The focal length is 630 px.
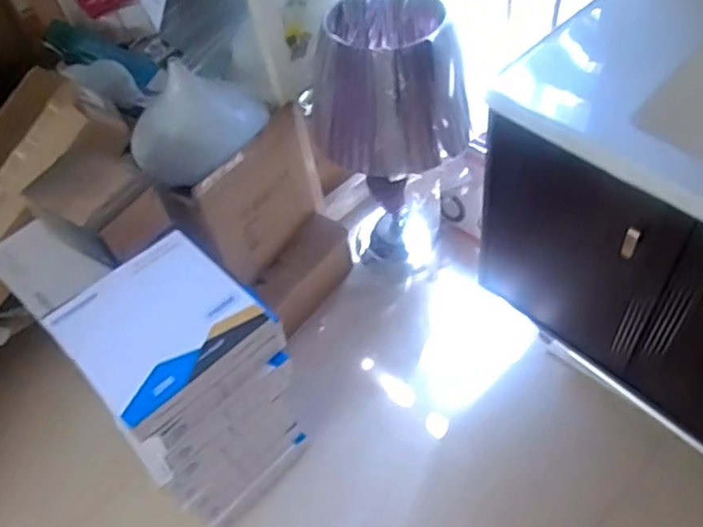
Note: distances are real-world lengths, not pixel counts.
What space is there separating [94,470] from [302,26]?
1069 mm

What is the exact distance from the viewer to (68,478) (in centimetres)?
138.6

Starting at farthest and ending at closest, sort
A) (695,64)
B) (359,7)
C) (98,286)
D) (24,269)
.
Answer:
1. (359,7)
2. (24,269)
3. (98,286)
4. (695,64)

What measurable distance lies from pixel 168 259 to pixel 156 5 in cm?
84.3

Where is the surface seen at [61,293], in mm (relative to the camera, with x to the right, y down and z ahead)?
(-499, 51, 1108)

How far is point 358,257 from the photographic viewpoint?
5.418 feet

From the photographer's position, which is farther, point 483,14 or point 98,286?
point 483,14

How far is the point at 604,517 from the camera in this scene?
1.27 metres

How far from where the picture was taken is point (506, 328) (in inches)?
60.18

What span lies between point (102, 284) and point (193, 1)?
105.9 cm

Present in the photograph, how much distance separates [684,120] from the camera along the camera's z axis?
3.121 ft

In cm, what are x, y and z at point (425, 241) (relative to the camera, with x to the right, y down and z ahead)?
(19.4, -5.7, 163.5)

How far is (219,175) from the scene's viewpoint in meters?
1.23

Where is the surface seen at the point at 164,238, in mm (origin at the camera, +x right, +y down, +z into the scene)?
(-316, -43, 1077)

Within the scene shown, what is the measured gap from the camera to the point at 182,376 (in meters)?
0.93

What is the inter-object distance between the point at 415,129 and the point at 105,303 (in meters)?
0.63

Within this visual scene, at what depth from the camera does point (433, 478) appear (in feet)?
4.36

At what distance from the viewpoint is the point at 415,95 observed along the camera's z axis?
1154 mm

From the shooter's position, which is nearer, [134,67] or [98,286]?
[98,286]

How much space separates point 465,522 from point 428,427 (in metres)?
0.20

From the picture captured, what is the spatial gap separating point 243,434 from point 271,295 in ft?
1.26

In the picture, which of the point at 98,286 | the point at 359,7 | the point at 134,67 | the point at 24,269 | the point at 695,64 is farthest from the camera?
the point at 134,67

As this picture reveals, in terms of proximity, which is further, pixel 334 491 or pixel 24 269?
pixel 334 491
